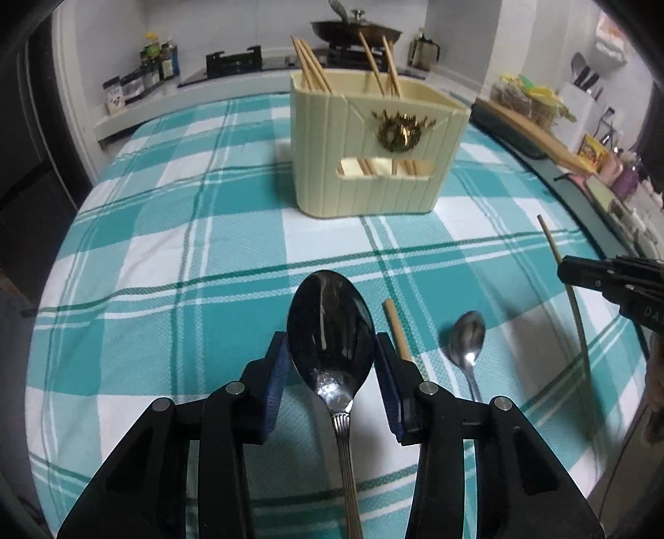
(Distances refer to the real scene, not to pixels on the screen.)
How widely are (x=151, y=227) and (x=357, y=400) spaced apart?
26.7 centimetres

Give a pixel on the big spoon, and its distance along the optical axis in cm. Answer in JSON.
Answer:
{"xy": [330, 331], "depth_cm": 10.7}

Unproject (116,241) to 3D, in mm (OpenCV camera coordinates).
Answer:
(-245, -39, 218)

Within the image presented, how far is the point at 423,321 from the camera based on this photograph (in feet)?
0.621

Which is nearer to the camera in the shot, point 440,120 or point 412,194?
point 440,120

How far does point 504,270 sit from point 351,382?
22.4 centimetres

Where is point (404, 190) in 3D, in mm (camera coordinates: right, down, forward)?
(74, -83, 235)

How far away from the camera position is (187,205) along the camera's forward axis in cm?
25.3

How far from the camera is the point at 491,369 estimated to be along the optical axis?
0.166 metres

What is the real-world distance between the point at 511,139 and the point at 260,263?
597 millimetres

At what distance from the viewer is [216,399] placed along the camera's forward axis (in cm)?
6.9

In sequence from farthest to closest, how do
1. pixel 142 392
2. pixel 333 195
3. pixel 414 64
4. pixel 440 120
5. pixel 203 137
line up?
1. pixel 414 64
2. pixel 203 137
3. pixel 333 195
4. pixel 440 120
5. pixel 142 392

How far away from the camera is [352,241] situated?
0.233 meters

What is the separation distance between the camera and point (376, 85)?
0.238 meters

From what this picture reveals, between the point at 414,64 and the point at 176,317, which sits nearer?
the point at 176,317

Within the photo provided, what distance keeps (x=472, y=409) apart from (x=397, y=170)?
0.669ft

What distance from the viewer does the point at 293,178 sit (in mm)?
289

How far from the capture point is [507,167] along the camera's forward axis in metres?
0.382
